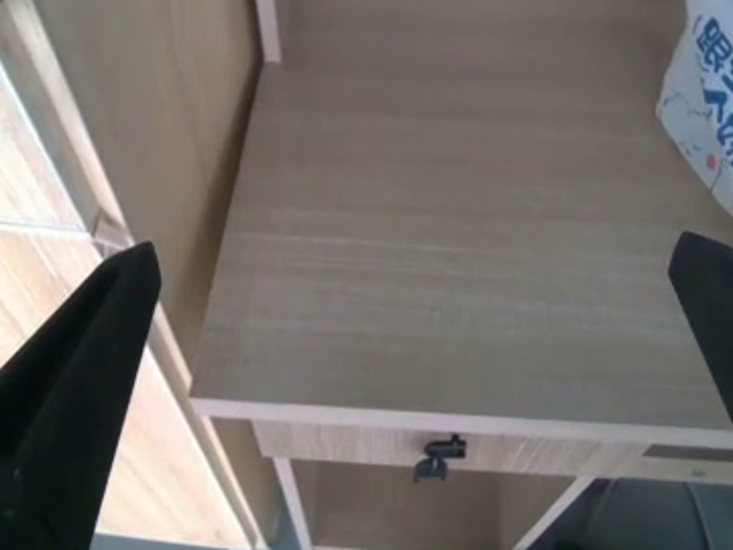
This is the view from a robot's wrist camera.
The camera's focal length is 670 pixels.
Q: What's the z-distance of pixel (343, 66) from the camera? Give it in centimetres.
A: Depth: 57.9 centimetres.
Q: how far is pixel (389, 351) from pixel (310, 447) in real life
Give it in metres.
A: approx 0.113 metres
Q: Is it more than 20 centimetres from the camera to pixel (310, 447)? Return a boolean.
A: true
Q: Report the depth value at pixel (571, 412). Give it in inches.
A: Pixel (571, 412) sits about 15.9 inches away.
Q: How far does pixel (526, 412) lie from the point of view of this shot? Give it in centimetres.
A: About 40.2 centimetres from the camera.
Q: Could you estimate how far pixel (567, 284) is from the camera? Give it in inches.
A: It's roughly 18.1 inches from the lens.
